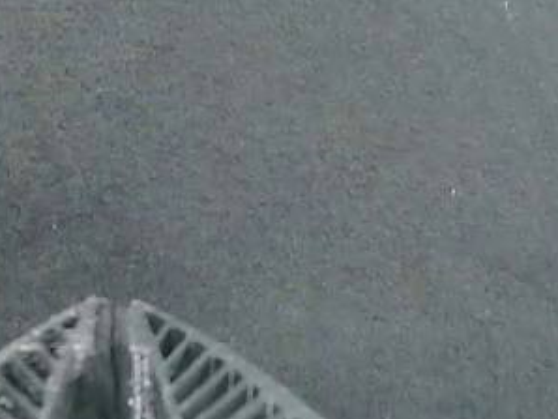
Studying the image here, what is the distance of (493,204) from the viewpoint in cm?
22.9

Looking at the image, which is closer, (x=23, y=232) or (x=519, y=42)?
(x=23, y=232)

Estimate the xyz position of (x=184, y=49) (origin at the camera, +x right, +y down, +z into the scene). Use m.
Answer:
(-0.025, -0.043, 0.223)

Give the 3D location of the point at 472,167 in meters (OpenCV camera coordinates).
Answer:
(0.051, -0.011, 0.233)

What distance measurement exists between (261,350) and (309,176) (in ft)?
0.156

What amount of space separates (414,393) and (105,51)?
0.112 meters

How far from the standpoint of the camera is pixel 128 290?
189mm

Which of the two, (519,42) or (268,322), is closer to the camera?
(268,322)

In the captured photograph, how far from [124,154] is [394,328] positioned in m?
0.075

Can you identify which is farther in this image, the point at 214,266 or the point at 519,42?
the point at 519,42

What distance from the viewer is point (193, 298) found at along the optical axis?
0.194 metres

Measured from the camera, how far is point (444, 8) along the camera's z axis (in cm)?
26.0

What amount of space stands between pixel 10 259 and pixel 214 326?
4.8 centimetres

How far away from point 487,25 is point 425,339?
10.6 cm

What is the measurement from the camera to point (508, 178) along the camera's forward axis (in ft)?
0.771

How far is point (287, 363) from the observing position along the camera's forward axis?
194mm

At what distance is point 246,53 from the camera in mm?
229

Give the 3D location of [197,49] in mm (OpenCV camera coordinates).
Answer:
(-22, -43, 224)

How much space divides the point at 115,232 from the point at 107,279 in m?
0.012

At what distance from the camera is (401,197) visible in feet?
0.728

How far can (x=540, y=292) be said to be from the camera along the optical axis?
22.1cm
